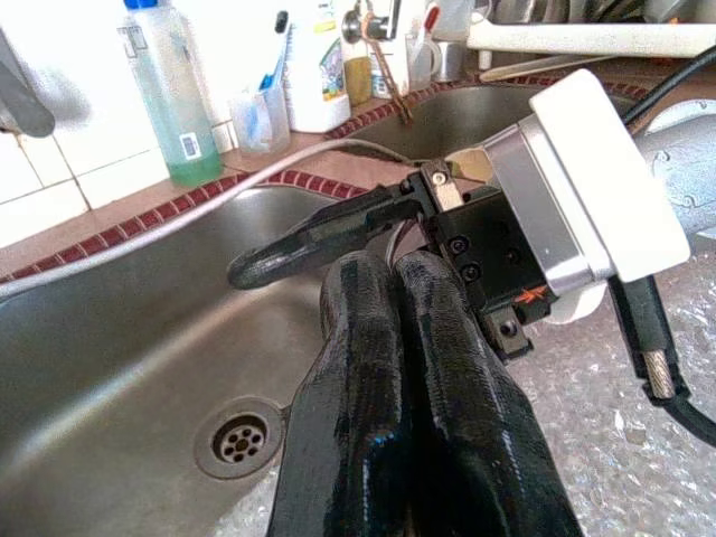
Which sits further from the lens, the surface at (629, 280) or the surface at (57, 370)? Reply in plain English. The surface at (57, 370) sits farther back.
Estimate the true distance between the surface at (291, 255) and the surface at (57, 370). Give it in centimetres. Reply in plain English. Estimated: 37.9 centimeters.
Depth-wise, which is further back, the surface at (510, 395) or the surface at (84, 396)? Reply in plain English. The surface at (84, 396) is further.
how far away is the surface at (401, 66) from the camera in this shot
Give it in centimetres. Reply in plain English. Somewhere near 71.4 centimeters.
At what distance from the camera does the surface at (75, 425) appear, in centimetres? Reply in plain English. Somewhere near 43.4 centimeters.
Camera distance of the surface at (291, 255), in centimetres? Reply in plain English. Close to 15.8 centimeters.
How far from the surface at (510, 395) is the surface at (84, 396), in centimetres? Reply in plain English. Looks like 49.4 centimeters.
